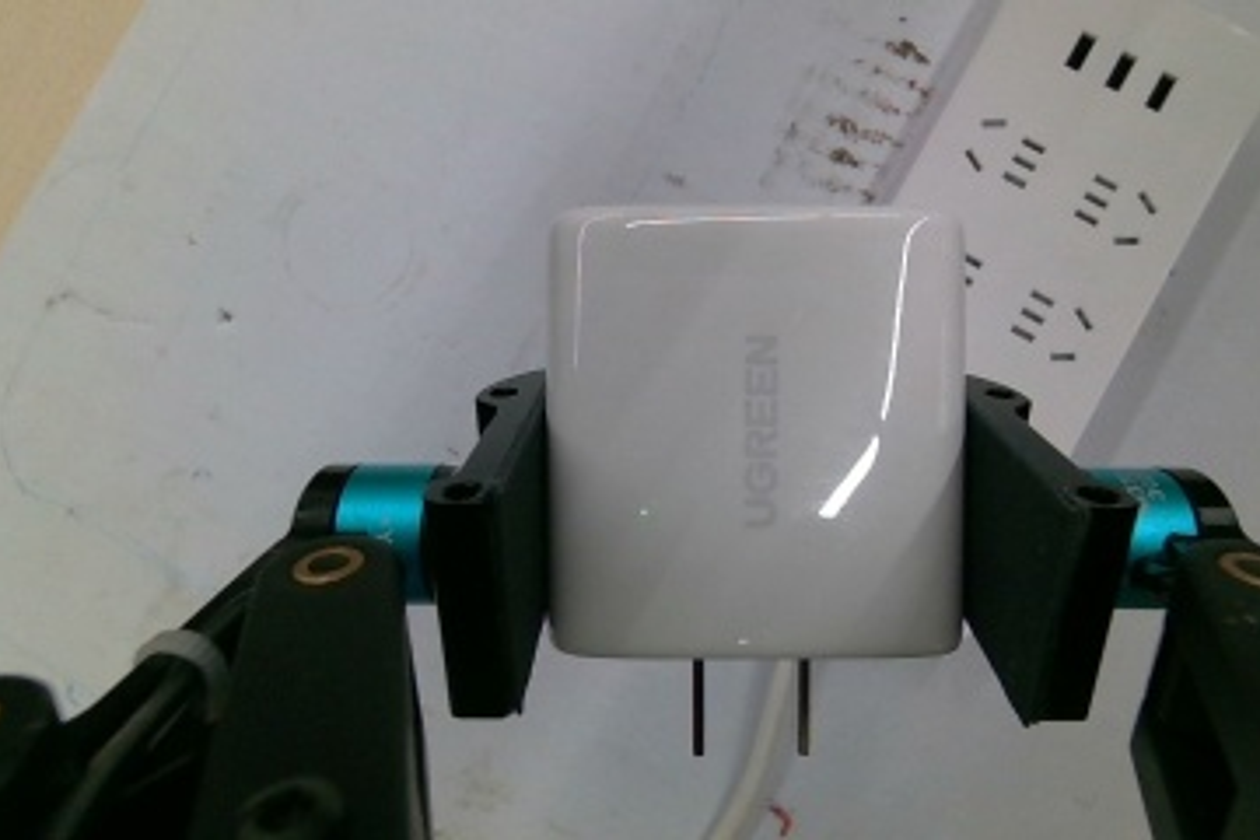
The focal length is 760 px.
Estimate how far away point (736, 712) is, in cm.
26.3
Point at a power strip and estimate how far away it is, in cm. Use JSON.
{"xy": [1111, 92], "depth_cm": 23.9}
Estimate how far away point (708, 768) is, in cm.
26.3
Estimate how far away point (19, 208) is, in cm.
28.8
